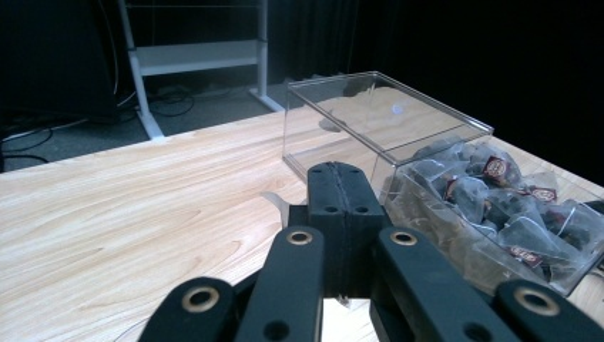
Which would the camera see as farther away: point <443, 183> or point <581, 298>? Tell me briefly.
Point <581, 298>, it's more distant.
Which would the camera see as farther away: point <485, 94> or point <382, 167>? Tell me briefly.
Point <485, 94>, it's more distant.
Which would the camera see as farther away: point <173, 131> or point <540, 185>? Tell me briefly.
Point <173, 131>, it's more distant.
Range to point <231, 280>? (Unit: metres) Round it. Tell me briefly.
Looks like 0.28 metres.
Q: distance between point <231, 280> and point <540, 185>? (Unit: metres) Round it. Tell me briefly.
Roughly 0.31 metres.
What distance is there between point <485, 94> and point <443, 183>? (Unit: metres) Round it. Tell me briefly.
About 0.94 metres, straight-line.
